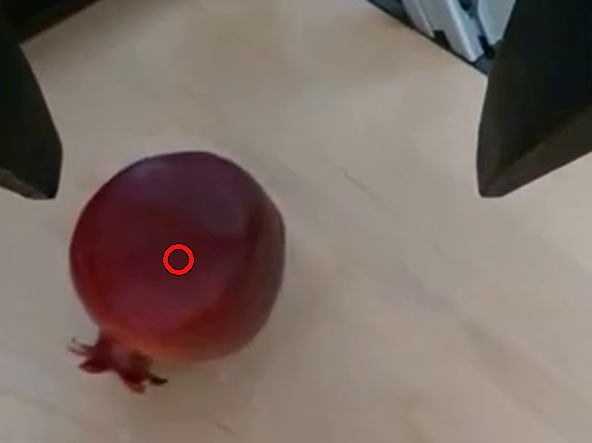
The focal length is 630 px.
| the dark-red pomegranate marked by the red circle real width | 43 mm. |
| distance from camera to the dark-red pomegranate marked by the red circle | 123 mm. |
